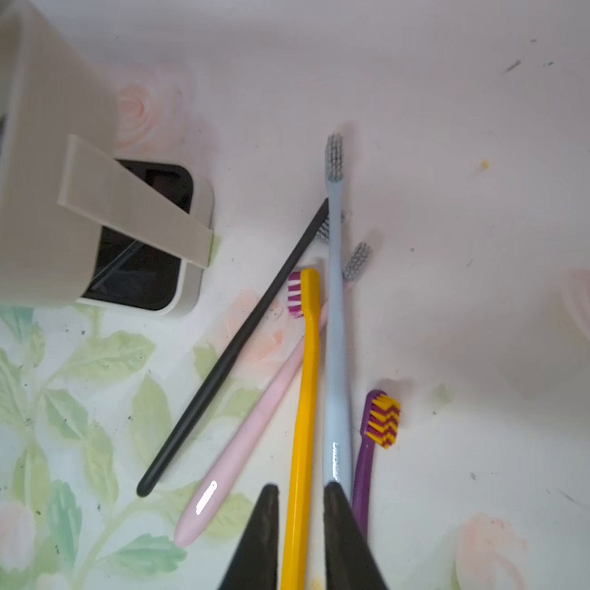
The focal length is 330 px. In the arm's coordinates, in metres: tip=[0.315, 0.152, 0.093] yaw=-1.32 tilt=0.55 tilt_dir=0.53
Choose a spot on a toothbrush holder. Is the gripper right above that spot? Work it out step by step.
Toothbrush holder: pixel (50, 118)
Going straight down, the gripper lands at: (327, 418)
Offset right in the image ≈ -0.067 m
Offset up in the image ≈ 0.100 m
Image right, in the arm's axes = (cos(yaw), sin(yaw)) = (cos(-1.32), sin(-1.32)) = (0.248, -0.969)
Image up, in the arm's axes = (-sin(yaw), cos(yaw)) = (0.969, 0.248)
Move = offset right · image right + offset up · image up = -0.067 · (0.248, -0.969) + 0.100 · (0.969, 0.248) = (0.080, 0.090) m
Target = tip + move = (0.315, 0.152) + (0.080, 0.090) = (0.395, 0.242) m
Length of the move = √(0.080² + 0.090²) = 0.120 m
Lined up (within 0.02 m)? 0.120 ≥ 0.02, so no
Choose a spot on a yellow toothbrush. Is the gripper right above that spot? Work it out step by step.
Yellow toothbrush: pixel (308, 358)
Going straight down, the gripper lands at: (327, 418)
Offset right in the image ≈ -0.010 m
Offset up in the image ≈ 0.030 m
Image right, in the arm's axes = (cos(yaw), sin(yaw)) = (cos(-1.32), sin(-1.32)) = (0.248, -0.969)
Image up, in the arm's axes = (-sin(yaw), cos(yaw)) = (0.969, 0.248)
Move = offset right · image right + offset up · image up = -0.010 · (0.248, -0.969) + 0.030 · (0.969, 0.248) = (0.027, 0.017) m
Target = tip + move = (0.315, 0.152) + (0.027, 0.017) = (0.342, 0.169) m
Length of the move = √(0.027² + 0.017²) = 0.032 m
Lined up (within 0.02 m)? 0.032 ≥ 0.02, so no
